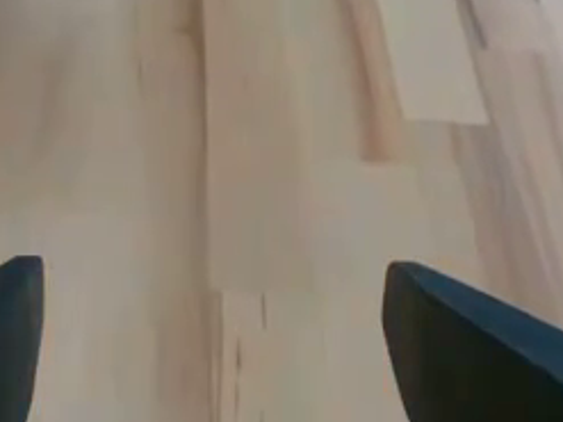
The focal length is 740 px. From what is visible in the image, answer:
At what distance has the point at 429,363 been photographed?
0.097m

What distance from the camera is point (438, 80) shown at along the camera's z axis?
0.376 metres

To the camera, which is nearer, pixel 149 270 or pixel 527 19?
pixel 149 270

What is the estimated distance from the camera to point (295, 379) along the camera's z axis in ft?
0.918

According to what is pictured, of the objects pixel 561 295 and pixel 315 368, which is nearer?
pixel 315 368

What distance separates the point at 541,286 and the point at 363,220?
0.247 ft

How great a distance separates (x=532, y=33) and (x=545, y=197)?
106mm

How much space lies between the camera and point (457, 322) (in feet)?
0.294

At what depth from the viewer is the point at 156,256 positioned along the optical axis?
29.3cm

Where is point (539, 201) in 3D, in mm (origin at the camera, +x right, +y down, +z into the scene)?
(111, -5, 348)

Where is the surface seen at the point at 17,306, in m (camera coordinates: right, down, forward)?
(-0.032, 0.012, 0.087)

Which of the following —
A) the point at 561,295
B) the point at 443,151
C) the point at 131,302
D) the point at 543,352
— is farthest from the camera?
the point at 443,151

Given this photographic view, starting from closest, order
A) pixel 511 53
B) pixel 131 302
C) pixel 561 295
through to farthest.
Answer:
pixel 131 302 → pixel 561 295 → pixel 511 53

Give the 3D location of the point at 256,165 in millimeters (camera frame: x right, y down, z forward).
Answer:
(-12, -20, 326)

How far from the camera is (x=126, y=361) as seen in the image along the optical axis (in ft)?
0.880

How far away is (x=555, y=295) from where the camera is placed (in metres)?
0.323

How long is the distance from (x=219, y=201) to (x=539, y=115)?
0.167 metres

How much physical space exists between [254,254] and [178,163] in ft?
0.173

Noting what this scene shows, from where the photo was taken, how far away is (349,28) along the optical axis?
384mm

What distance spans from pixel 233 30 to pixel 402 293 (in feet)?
0.927

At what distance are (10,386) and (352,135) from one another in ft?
0.894

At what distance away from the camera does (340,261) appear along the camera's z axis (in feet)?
1.018
